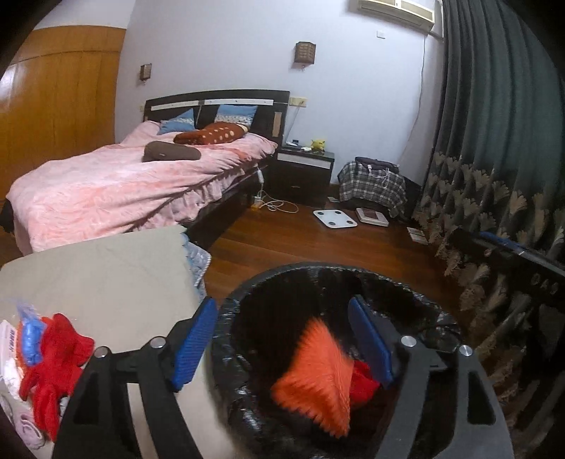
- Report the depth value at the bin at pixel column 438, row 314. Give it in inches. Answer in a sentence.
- From where the picture was taken, the bin at pixel column 438, row 314 is about 10.3 in away.
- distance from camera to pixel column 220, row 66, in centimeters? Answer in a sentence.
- The camera sees pixel column 220, row 66 at a depth of 170.9 cm.
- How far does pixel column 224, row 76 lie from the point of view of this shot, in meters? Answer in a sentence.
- From where the picture was taken, pixel column 224, row 76 is about 1.764 m away.
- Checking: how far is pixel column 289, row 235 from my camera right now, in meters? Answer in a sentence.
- The distance from the camera to pixel column 289, row 235 is 1.430 m.
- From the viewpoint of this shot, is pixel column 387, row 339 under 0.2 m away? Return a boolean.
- true
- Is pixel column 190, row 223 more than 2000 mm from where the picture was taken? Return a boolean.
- false
